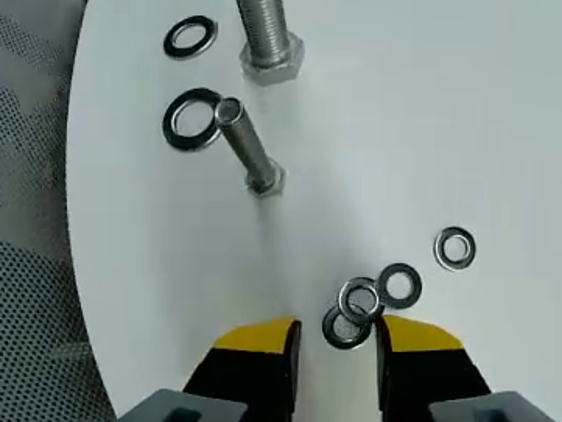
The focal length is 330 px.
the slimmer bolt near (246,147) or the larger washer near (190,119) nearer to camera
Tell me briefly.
The nearer one is the slimmer bolt.
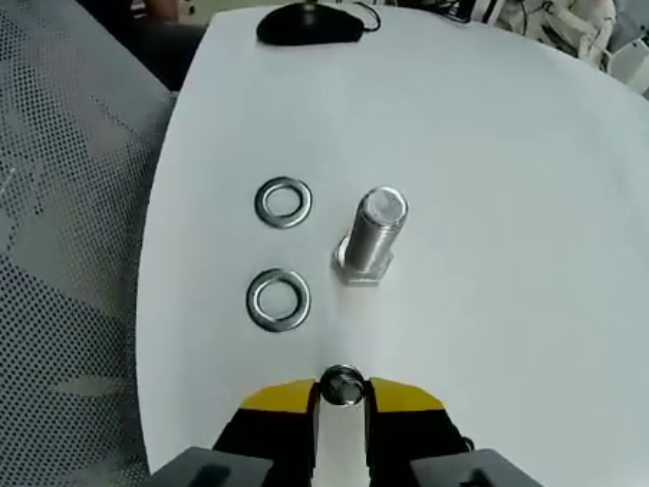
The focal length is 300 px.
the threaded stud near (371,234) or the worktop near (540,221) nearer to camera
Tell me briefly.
The nearer one is the threaded stud.
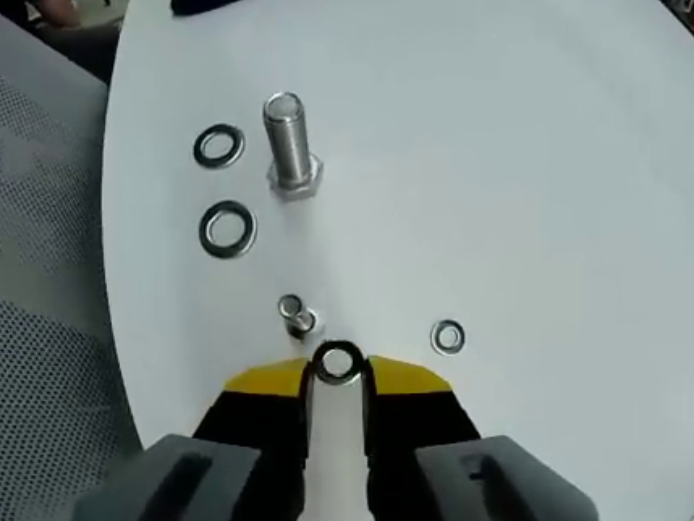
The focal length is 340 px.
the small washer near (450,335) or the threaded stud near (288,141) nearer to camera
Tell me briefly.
The nearer one is the threaded stud.
